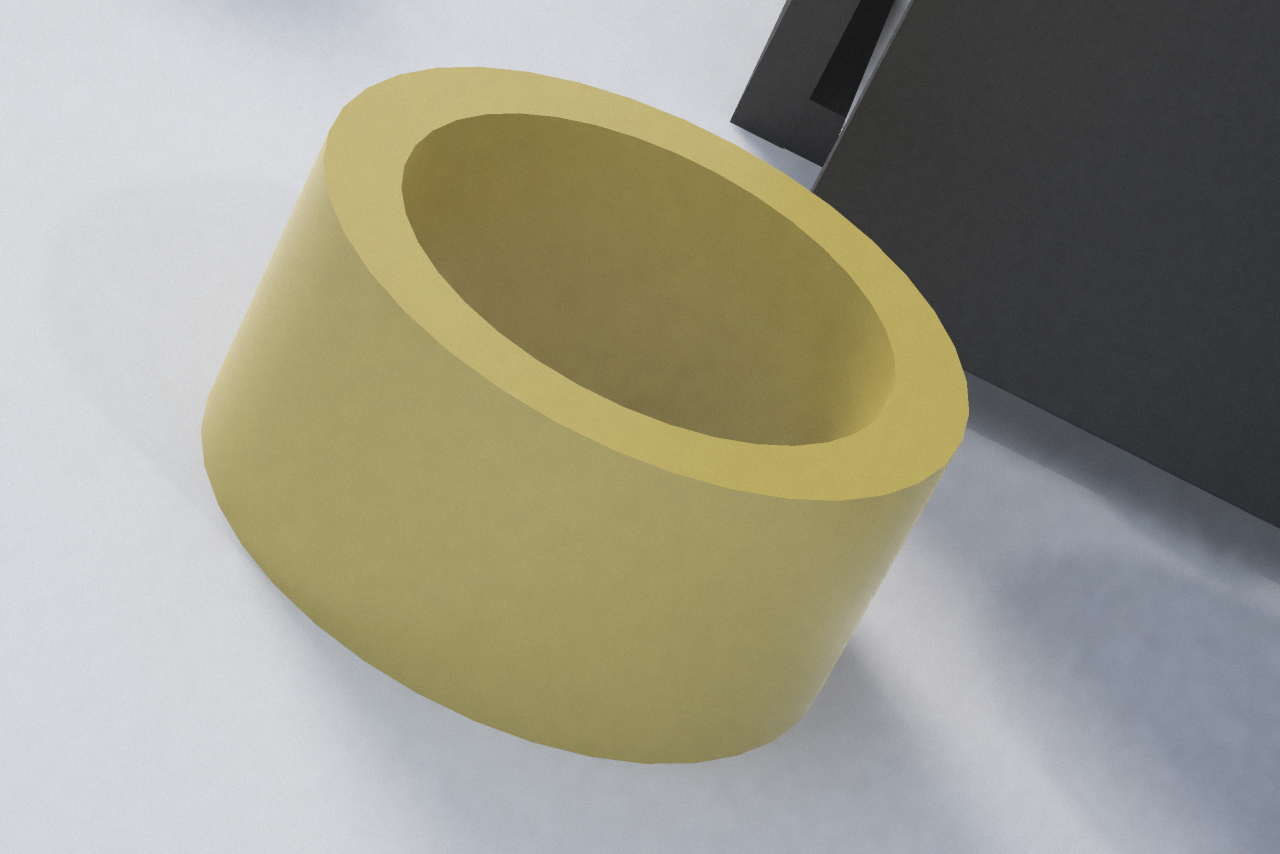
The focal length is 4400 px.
the point at 1275,53 camera depth (mm) = 679
distance camera to the point at 186,26 (mm) = 724
the point at 186,26–the point at 808,184 distance (mm) = 117
camera-to-point at 773,159 distance (mm) = 774
